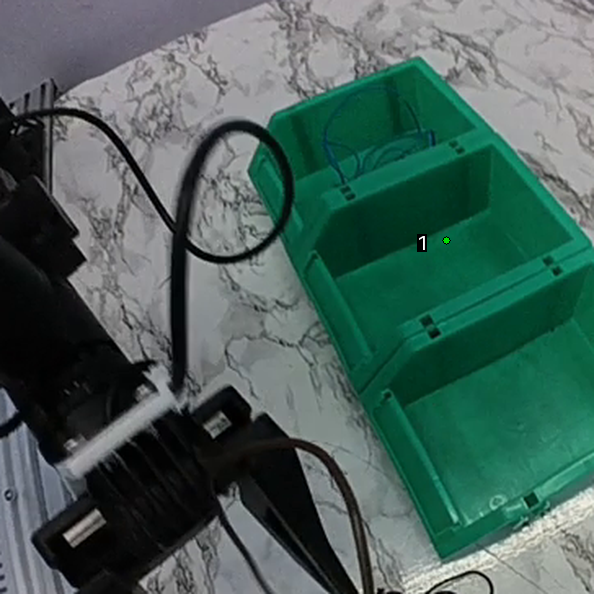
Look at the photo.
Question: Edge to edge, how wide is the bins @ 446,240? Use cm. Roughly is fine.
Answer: 18

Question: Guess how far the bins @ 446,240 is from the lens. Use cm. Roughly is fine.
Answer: 45

